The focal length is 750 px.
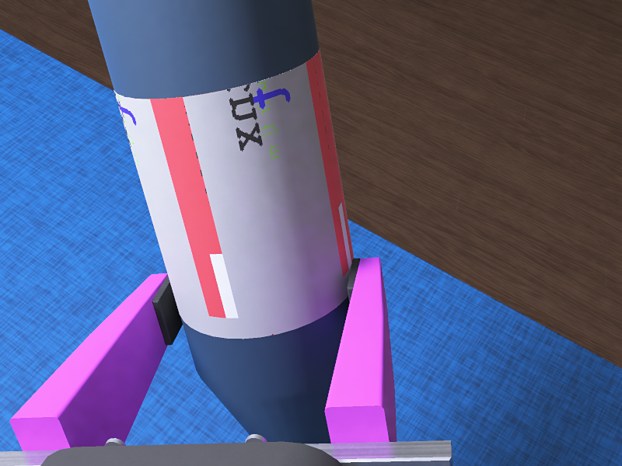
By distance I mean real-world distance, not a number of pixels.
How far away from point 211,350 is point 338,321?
1.60 inches

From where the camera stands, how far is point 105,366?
0.669 ft

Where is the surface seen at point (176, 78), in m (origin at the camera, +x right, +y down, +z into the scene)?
(-0.034, -0.039, 0.188)

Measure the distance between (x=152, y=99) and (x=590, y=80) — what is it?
1.753m

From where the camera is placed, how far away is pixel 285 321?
22.1 centimetres

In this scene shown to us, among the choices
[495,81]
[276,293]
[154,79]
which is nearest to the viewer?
[154,79]

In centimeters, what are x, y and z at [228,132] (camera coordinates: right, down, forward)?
(-2.2, -2.6, 19.4)

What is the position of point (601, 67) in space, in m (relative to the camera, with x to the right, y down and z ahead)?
(0.697, -0.398, 1.796)

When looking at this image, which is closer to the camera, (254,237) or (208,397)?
(254,237)

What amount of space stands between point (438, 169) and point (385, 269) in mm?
1143

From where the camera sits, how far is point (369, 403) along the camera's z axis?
16.4 cm

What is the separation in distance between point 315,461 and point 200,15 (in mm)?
107

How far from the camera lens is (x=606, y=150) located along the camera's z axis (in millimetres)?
1634

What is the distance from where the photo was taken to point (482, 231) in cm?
149.9

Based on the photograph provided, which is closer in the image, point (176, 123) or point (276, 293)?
point (176, 123)

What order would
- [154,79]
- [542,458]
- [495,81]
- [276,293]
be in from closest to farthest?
1. [154,79]
2. [276,293]
3. [542,458]
4. [495,81]

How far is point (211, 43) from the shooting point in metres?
0.184

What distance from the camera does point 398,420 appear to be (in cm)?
42.5

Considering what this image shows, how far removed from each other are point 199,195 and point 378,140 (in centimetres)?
146.7

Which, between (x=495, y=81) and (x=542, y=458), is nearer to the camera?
(x=542, y=458)

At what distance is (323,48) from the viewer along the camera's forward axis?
1.828 metres

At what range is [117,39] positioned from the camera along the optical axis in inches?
7.52

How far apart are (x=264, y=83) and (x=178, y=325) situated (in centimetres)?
9.6
